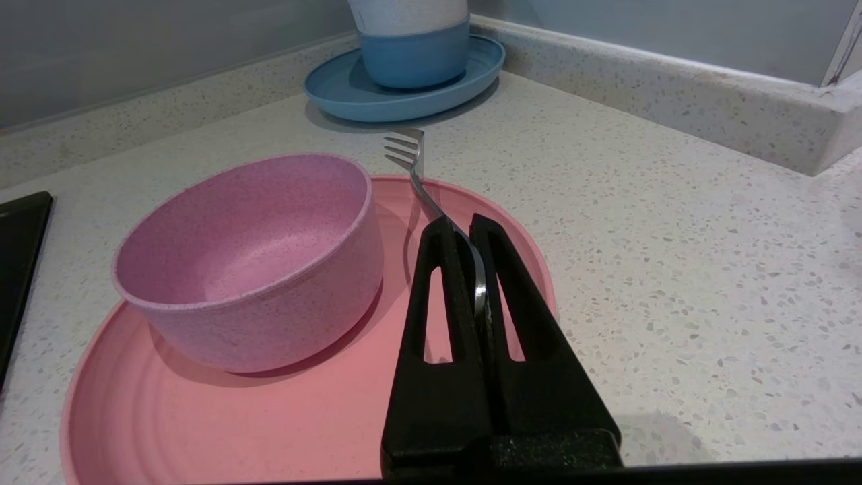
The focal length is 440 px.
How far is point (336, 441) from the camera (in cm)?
17.3
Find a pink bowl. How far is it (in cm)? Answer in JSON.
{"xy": [246, 271], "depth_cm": 25.2}
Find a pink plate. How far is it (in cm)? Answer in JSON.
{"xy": [172, 422], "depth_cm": 18.6}
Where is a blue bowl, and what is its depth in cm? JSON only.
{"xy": [411, 61], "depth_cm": 42.2}
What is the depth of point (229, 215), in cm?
24.8
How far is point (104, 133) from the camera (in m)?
0.44
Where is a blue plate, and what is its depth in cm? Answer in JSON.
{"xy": [342, 89], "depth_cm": 47.7}
